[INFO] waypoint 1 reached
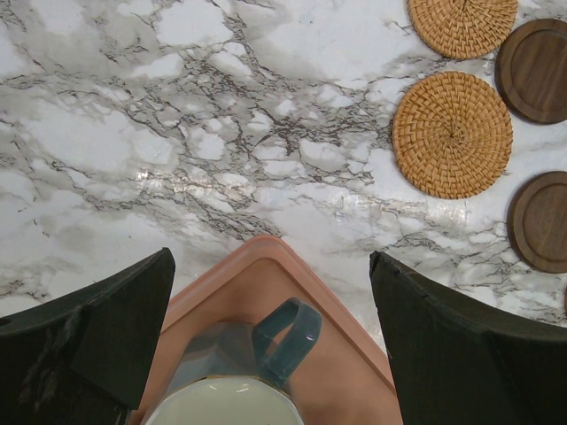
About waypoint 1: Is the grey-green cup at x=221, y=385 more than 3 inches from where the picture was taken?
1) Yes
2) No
1
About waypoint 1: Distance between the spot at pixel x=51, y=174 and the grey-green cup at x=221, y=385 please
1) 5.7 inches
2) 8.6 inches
2
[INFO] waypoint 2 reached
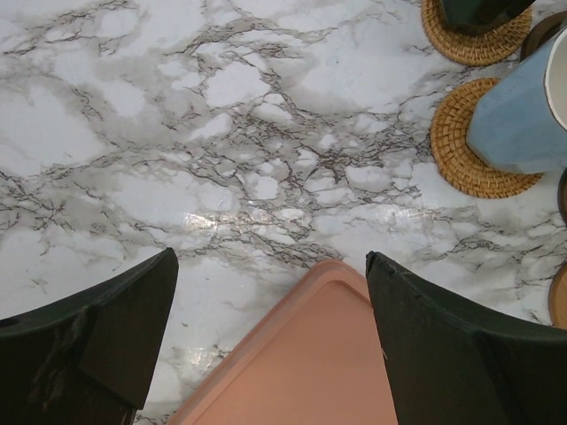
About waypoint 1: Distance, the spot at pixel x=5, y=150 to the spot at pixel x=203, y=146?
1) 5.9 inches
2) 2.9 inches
1
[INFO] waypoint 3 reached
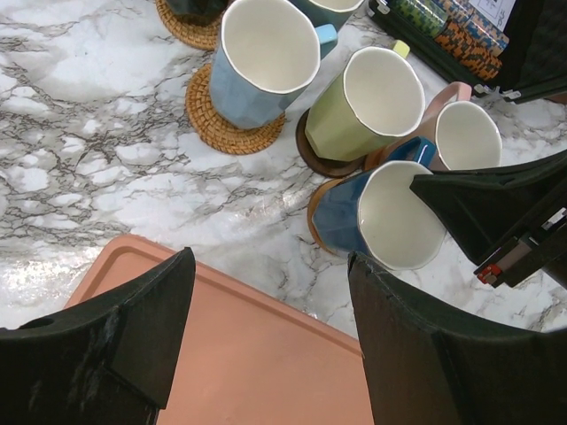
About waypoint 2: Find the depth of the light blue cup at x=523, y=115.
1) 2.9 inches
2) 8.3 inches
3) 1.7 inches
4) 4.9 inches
2
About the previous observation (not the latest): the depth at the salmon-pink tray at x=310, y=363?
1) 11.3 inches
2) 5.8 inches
1
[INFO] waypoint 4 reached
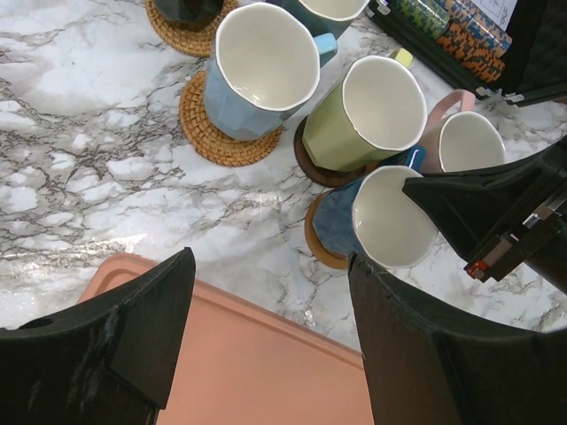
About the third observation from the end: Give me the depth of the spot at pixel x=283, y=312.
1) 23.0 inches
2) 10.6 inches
2
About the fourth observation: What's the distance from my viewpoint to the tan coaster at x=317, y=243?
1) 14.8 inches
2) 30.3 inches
1
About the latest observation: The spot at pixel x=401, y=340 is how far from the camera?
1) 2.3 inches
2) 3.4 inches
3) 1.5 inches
2
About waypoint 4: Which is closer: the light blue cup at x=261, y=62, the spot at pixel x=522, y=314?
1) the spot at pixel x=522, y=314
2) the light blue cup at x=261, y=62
2
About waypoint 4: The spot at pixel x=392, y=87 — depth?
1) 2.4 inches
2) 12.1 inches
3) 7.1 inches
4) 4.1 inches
2
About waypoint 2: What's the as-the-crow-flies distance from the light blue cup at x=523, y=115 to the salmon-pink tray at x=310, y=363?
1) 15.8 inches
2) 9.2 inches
2
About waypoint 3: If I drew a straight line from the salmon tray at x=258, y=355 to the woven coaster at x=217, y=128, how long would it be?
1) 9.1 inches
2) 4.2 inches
1
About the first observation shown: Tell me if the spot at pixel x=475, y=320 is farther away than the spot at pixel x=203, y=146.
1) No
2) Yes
1
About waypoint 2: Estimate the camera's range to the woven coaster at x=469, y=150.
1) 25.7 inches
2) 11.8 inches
2
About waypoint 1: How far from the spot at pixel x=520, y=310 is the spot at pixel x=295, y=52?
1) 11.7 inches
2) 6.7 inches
1
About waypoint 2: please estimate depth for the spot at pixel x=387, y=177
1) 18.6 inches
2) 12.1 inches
2
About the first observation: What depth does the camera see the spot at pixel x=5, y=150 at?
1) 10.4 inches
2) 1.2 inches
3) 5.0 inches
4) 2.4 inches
1
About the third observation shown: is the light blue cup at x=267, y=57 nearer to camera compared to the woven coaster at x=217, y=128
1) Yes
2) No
1
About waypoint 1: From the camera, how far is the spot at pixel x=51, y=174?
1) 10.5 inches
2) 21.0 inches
1
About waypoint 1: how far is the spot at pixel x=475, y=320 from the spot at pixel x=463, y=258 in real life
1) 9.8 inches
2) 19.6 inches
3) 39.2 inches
1
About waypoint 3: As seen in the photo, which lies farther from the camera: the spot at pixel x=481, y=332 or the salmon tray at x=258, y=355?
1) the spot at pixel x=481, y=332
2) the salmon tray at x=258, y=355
2
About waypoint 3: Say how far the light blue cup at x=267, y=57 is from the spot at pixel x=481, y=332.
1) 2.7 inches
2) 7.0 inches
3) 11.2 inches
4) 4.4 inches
3
